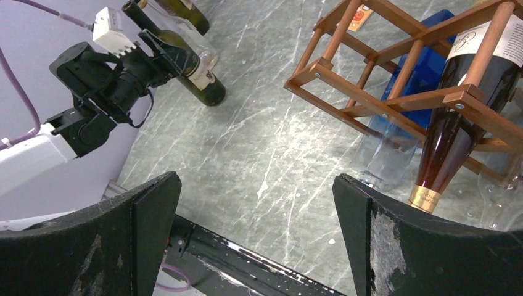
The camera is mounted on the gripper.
If a crop mistakenly cut the gold foil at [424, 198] out of the photo, which half was kept, left or right?
Answer: Left
Which side border of the image, left or right, has more space between it and the wine rack at [460, 97]?
Answer: Left
